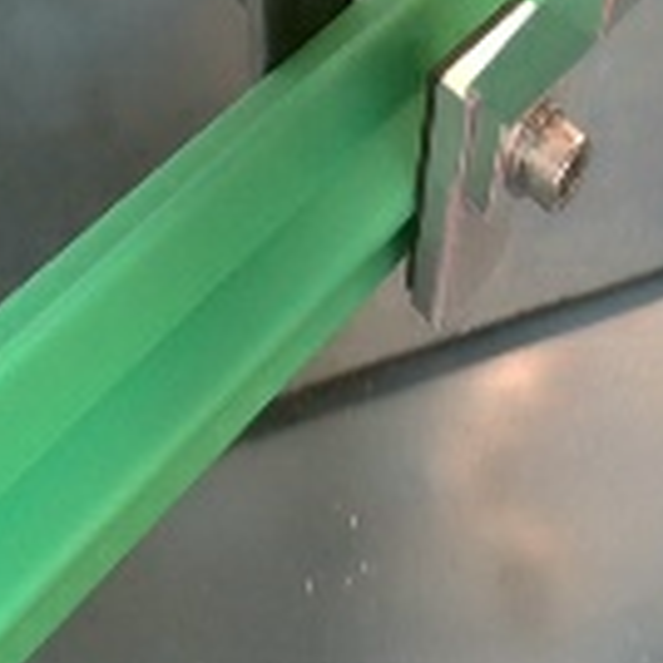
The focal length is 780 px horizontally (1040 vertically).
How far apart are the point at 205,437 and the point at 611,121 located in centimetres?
23.8

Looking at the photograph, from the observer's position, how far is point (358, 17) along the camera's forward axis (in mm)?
153

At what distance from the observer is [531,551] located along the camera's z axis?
27.8 centimetres

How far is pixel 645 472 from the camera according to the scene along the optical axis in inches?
11.55

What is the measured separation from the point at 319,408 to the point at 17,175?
12.4 centimetres

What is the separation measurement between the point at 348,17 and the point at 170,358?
6.3 cm

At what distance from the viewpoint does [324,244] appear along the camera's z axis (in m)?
0.14

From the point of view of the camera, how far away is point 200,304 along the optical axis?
0.14 metres

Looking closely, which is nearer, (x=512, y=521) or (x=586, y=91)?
(x=512, y=521)

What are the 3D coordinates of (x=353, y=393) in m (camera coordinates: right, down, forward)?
(0.009, 0.018, 0.303)

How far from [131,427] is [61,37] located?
0.17 meters

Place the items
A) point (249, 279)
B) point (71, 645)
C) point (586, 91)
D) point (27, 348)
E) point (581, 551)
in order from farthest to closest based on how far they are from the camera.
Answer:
point (586, 91) → point (581, 551) → point (71, 645) → point (249, 279) → point (27, 348)

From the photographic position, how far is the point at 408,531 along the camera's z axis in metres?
0.28

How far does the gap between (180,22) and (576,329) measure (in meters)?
0.18

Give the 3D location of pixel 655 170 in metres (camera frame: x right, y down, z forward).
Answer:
(0.133, -0.049, 0.320)

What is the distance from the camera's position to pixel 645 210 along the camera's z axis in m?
0.32

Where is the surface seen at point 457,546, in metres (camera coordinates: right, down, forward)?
(0.045, 0.058, 0.277)

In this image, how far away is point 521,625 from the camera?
26.5 cm

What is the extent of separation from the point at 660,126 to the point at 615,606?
147mm

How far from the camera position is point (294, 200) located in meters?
0.14

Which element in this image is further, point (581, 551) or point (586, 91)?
point (586, 91)

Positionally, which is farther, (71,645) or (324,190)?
(71,645)

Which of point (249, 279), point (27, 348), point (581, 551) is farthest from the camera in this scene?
point (581, 551)
